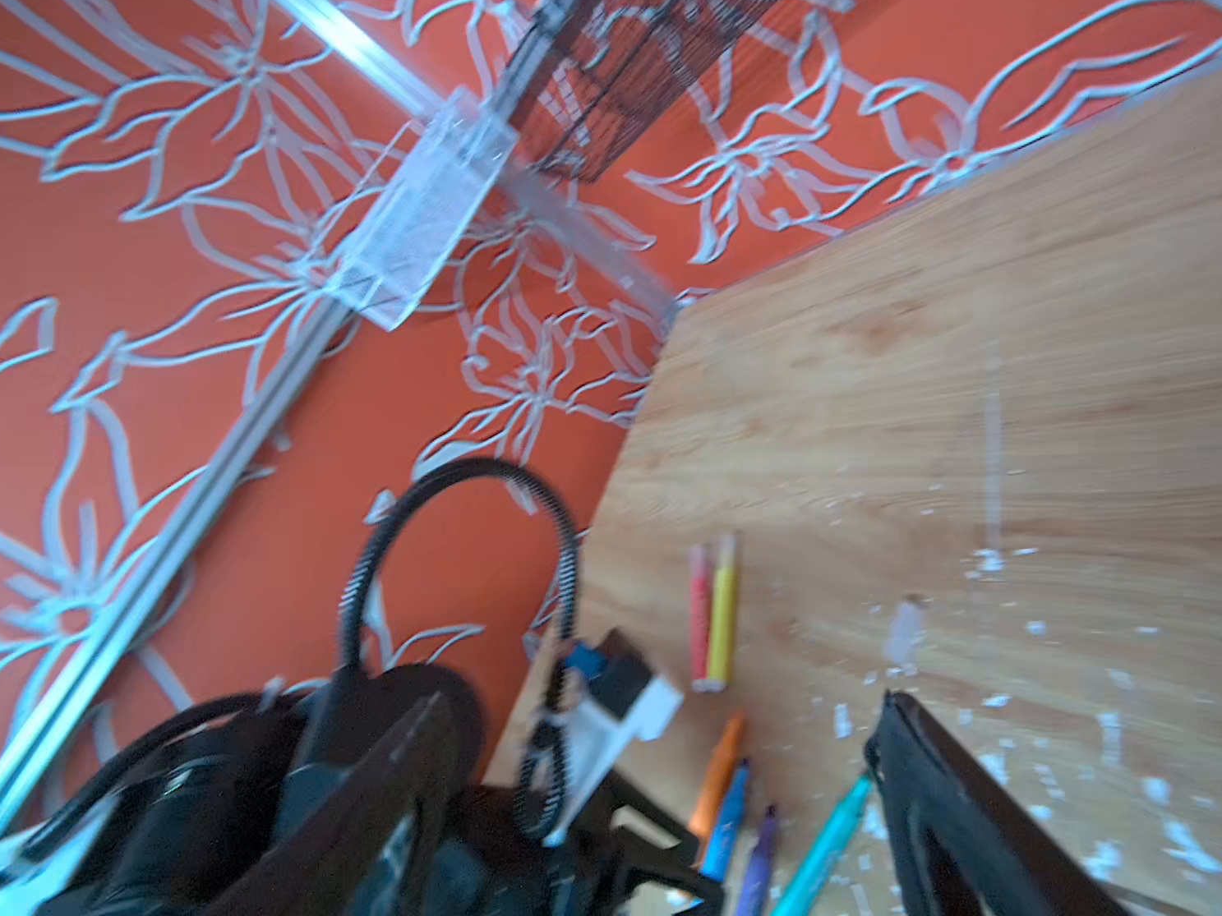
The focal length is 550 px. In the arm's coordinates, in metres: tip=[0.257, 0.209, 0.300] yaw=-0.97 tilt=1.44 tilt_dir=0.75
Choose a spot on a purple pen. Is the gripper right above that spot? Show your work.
Purple pen: at (758, 876)
Where the gripper would land: below the picture
Error right in the picture ≈ -0.222 m
Error up in the picture ≈ 0.062 m
Picture right, in the arm's axes = (cos(yaw), sin(yaw)) = (cos(-0.97), sin(-0.97)) = (0.565, -0.825)
Picture up, in the arm's axes = (-sin(yaw), cos(yaw)) = (0.825, 0.565)
Move = error right × picture right + error up × picture up = -0.222 × (0.565, -0.825) + 0.062 × (0.825, 0.565) = (-0.074, 0.218) m
New position = tip + move = (0.257, 0.209) + (-0.074, 0.218) = (0.183, 0.427) m
Length of the move = √((-0.074)² + 0.218²) = 0.230 m
Lined up (within 0.02 m)? 0.230 ≥ 0.02, so no
